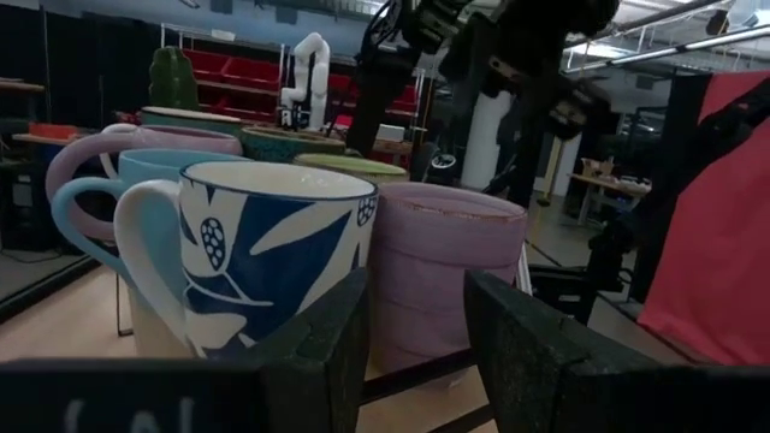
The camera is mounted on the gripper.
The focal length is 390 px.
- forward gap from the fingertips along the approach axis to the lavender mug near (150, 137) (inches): 8
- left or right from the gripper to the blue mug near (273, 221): left
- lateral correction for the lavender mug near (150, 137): left
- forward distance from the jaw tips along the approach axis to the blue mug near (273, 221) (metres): 0.03
